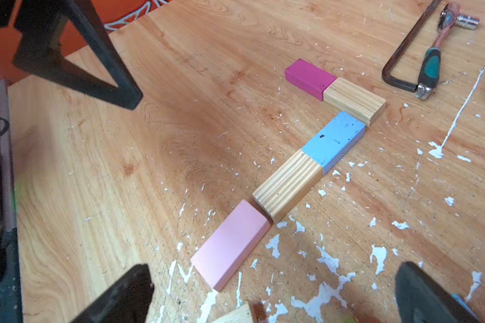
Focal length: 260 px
How far does the hand need to go straight ahead to be even with the pink block at (224, 251)?

7.9 centimetres

how far to the plain wood block at (286, 186) from the fingertips

13.2 centimetres

Where is the pink block at (224, 251) left-right relative to the gripper fingers, and how far?

4.0 centimetres left

Is the light-blue block at (330, 144) positioned less than 6.8 centimetres from the arm's fingertips? Reply YES or NO.

NO

